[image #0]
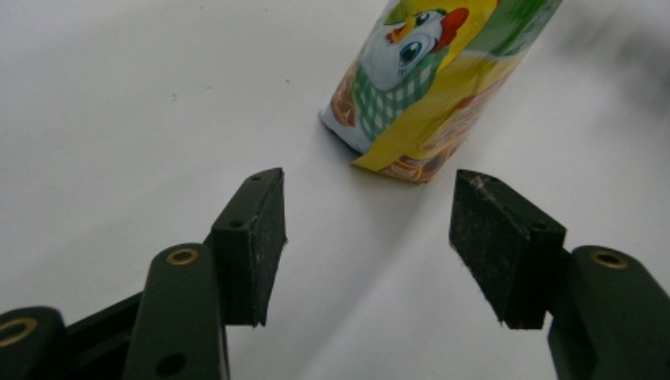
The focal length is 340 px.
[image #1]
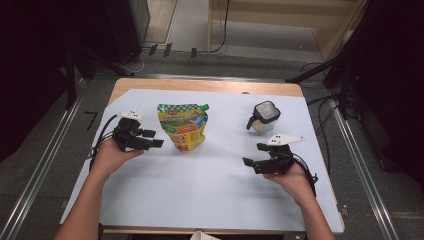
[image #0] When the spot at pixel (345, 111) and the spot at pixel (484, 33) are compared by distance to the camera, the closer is the spot at pixel (484, 33).
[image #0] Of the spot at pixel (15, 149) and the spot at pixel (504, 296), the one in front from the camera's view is the spot at pixel (504, 296).
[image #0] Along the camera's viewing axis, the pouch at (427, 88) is 97 mm out.
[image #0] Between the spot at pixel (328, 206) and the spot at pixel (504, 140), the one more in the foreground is the spot at pixel (328, 206).
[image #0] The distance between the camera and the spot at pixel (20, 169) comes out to 143 mm.
